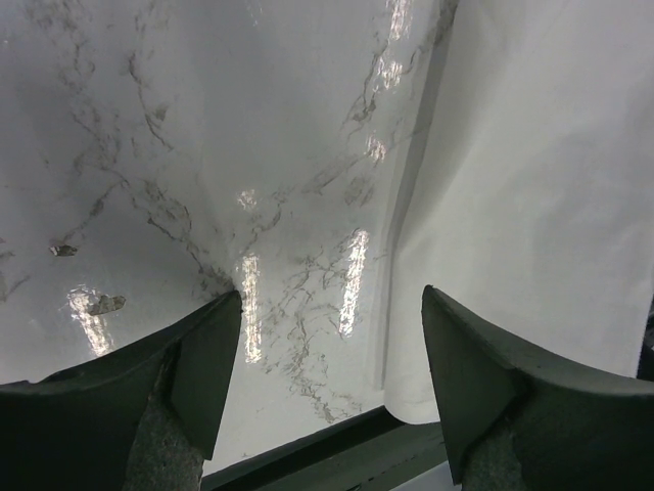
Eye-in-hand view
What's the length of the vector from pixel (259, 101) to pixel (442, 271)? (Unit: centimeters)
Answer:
~12.4 cm
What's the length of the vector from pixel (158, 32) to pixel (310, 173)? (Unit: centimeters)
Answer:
~5.9 cm
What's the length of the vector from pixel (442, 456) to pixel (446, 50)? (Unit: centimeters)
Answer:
~37.0 cm
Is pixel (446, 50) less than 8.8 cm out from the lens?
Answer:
no
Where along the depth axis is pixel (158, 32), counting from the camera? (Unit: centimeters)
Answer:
~9.2 cm
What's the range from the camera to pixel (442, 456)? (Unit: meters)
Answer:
~0.379 m
